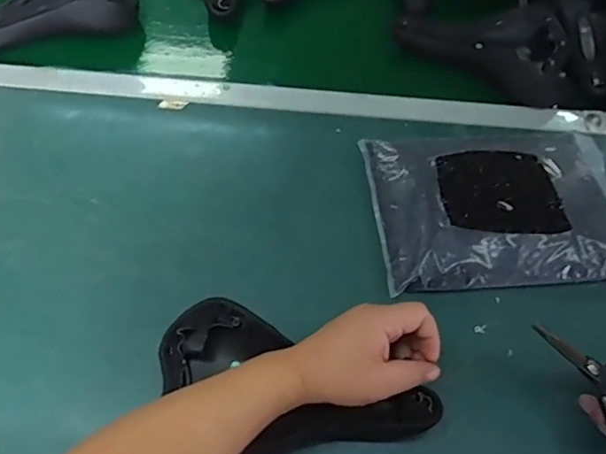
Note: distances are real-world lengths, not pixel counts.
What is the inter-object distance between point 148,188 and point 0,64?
31.9cm

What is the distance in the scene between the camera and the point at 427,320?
0.48 m

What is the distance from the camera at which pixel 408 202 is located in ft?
2.15

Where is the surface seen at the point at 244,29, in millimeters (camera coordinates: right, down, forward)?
(-93, -317, 886)

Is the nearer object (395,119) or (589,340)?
(589,340)

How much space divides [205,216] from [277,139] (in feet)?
0.51

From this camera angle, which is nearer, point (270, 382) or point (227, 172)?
point (270, 382)

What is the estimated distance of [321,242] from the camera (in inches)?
25.53

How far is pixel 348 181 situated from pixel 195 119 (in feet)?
0.76

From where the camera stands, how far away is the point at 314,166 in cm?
70.6

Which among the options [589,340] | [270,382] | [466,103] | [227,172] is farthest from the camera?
[466,103]

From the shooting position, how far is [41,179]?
2.240 ft

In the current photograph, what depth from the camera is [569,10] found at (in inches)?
34.06

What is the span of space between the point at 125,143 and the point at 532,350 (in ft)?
1.77

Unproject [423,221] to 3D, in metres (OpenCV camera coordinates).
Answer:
(0.138, -0.006, 0.638)

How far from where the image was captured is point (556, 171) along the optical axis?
2.190 feet

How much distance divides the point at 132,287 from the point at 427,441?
334mm

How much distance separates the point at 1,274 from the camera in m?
0.60

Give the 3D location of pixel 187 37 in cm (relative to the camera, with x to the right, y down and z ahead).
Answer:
(-17.8, -29.2, 85.1)

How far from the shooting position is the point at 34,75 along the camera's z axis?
78.1 centimetres

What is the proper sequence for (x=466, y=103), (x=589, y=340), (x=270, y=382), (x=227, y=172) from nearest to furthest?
1. (x=270, y=382)
2. (x=589, y=340)
3. (x=227, y=172)
4. (x=466, y=103)

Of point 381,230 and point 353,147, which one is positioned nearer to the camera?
point 381,230

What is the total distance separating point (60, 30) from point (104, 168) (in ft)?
0.90
